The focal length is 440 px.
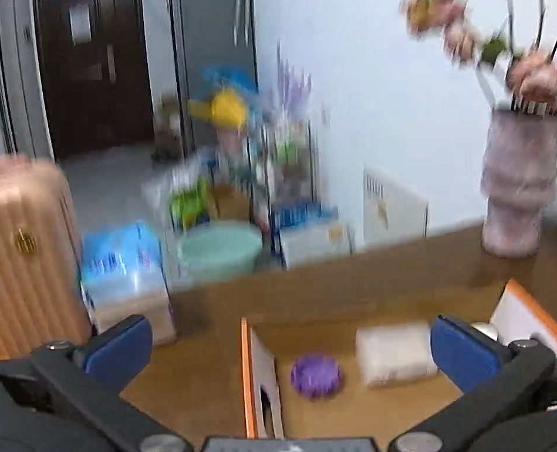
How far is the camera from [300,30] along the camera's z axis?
204.8 centimetres

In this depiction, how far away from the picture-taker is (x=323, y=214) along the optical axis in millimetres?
2045

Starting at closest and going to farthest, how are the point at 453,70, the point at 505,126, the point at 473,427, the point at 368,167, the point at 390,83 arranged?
1. the point at 473,427
2. the point at 505,126
3. the point at 453,70
4. the point at 390,83
5. the point at 368,167

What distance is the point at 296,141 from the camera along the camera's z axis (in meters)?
2.118

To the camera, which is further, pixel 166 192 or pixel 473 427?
pixel 166 192

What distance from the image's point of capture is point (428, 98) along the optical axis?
1207 mm

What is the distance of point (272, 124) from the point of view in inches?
87.75

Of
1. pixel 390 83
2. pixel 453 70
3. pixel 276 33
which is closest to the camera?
pixel 453 70

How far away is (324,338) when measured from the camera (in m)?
0.493

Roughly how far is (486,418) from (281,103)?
8.534 ft

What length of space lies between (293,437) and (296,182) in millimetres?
1911

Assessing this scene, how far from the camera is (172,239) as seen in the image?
2.622 meters

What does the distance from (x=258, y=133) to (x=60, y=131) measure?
3.151 meters

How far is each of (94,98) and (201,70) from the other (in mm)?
2068

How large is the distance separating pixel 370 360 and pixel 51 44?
186.90 inches

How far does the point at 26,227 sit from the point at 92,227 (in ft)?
8.799

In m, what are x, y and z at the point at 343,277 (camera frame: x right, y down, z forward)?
(0.101, 0.080, 0.678)

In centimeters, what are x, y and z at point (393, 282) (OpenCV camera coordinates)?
(17.4, 8.6, 65.0)

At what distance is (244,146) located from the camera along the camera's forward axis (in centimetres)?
254.8

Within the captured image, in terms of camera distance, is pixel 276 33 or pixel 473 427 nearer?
pixel 473 427

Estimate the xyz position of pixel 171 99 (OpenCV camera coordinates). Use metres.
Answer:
(-1.077, -1.249, 4.165)

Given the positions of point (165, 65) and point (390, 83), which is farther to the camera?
point (165, 65)

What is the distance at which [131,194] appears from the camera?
345.7cm
